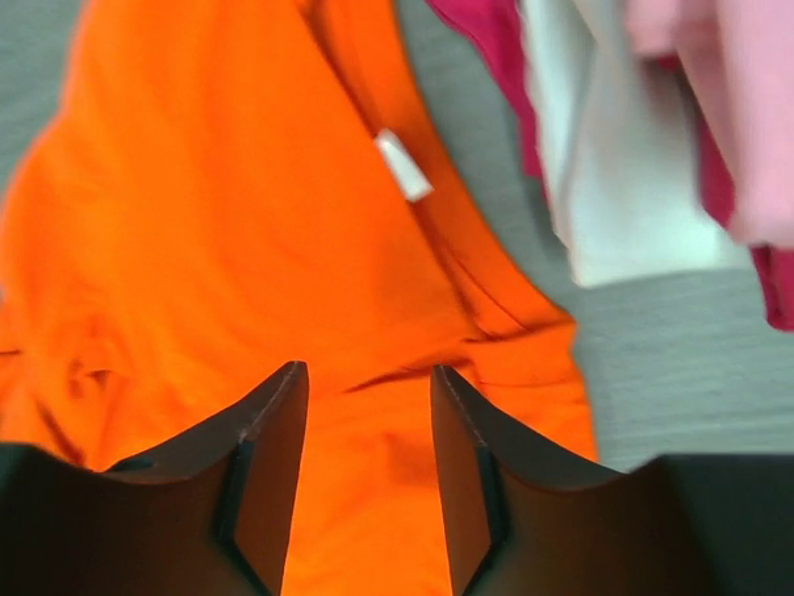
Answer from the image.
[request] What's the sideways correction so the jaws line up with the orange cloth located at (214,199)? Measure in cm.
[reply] left 7
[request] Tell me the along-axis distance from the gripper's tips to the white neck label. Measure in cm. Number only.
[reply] 8
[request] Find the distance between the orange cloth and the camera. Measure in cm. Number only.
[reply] 22
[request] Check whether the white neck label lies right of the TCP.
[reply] Yes
